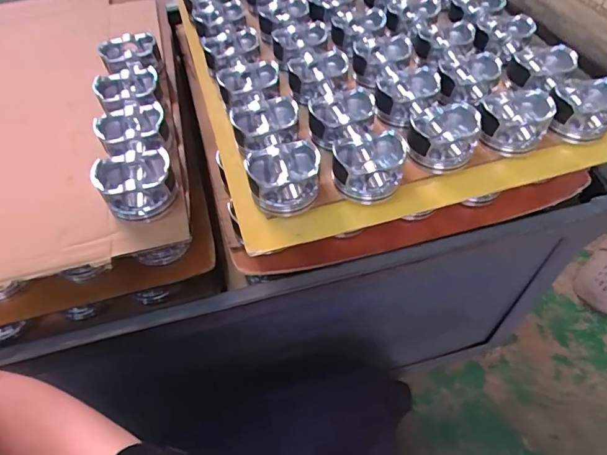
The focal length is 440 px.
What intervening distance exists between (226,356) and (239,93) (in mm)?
349

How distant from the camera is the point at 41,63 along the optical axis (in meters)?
0.664

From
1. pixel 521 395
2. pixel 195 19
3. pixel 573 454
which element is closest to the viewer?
pixel 195 19

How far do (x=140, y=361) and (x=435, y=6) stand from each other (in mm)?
651

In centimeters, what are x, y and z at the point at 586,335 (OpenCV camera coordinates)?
(74.2, 28.2, 116.0)

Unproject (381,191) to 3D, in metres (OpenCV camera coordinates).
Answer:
(0.087, -0.041, 0.497)

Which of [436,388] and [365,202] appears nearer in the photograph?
[365,202]

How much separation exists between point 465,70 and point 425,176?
183mm

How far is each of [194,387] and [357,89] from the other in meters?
0.456

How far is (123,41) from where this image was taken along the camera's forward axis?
0.631 metres

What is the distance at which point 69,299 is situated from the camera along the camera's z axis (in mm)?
511

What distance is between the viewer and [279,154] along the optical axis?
506mm

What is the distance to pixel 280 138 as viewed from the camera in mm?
537

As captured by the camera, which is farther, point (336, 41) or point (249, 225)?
point (336, 41)

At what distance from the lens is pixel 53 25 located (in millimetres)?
685

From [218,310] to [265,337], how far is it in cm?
12.3

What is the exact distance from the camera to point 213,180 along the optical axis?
0.608 meters

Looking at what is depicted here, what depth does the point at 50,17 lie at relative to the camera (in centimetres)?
71.8

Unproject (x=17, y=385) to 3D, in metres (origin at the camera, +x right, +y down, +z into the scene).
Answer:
(-0.215, 0.119, 0.334)

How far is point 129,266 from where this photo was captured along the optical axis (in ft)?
1.748

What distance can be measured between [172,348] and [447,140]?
400 millimetres

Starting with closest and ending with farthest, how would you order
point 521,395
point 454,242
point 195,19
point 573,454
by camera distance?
1. point 454,242
2. point 195,19
3. point 573,454
4. point 521,395

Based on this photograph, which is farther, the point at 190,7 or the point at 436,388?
the point at 436,388
